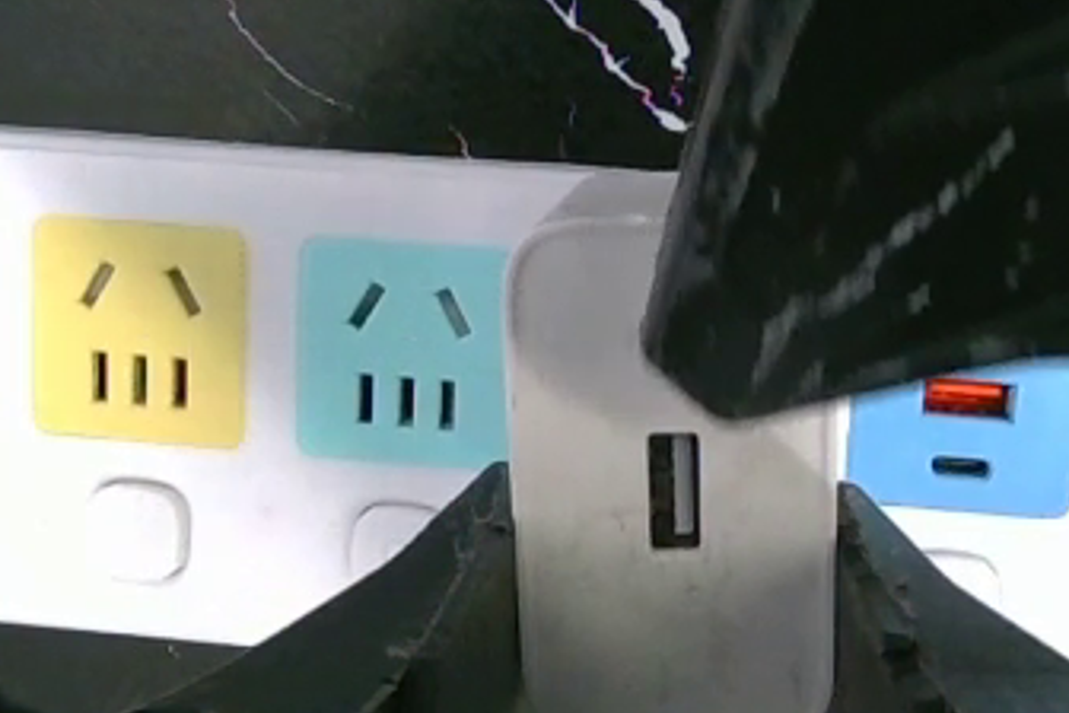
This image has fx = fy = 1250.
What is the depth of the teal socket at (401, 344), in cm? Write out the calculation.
Physical span ≈ 3.4 cm
Opposite edges: (399, 462), (403, 239)
Apparent span = √((403 - 399)² + (462 - 239)²) = 223 px
Depth = focal length × physical span / apparent span = 1250 × 3.4 / 223 = 19.1 cm
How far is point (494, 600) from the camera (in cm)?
10.9
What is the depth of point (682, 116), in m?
0.21
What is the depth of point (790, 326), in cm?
8.8
